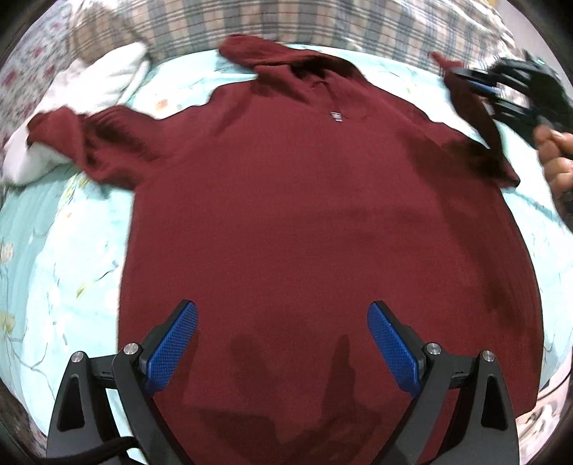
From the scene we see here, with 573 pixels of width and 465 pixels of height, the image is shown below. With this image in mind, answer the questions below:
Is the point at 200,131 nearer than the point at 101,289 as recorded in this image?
No

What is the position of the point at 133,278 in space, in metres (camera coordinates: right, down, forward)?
(-0.123, 0.031, 0.150)

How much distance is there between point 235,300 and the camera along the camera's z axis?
14.8 cm

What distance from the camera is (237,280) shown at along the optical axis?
0.155m

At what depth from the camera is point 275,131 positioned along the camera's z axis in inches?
9.45

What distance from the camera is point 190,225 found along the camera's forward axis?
0.573ft

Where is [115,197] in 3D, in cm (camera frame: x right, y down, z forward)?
(-18.8, -4.8, 19.4)

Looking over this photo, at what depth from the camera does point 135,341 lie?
0.127 meters

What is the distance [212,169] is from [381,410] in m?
0.255

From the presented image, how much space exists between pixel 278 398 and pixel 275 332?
47 mm

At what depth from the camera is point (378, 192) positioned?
0.203 metres

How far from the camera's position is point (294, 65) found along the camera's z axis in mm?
285

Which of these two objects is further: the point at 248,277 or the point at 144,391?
the point at 248,277

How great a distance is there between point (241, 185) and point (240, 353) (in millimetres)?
142

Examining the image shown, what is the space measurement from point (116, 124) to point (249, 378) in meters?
0.304

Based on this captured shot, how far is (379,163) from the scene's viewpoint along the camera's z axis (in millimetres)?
226

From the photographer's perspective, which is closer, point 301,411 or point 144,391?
point 144,391
